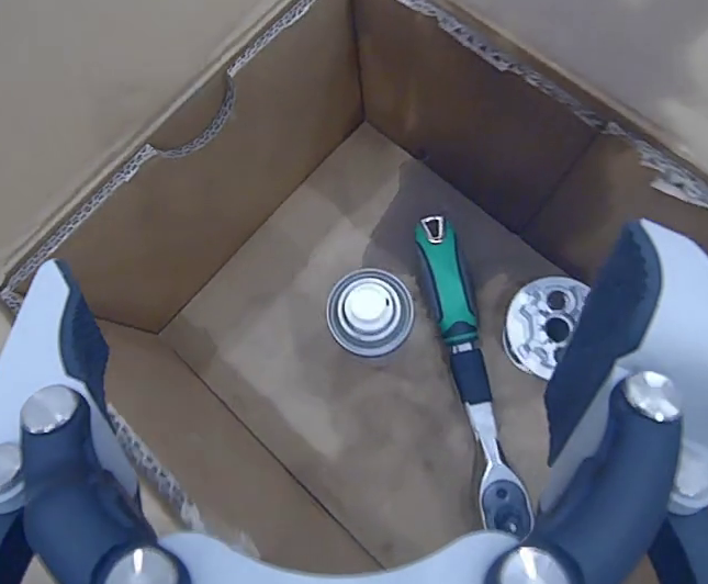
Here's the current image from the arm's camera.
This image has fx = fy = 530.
- the metal disc at <527, 339> camera range: 0.300 m
- camera depth of the can at <366, 312>: 0.331 m
- lens-to-wrench at <460, 339> distance: 0.334 m
- the point at <407, 264> distance from viewpoint: 0.365 m
- the can at <366, 312> / the metal disc at <527, 339> distance: 0.096 m
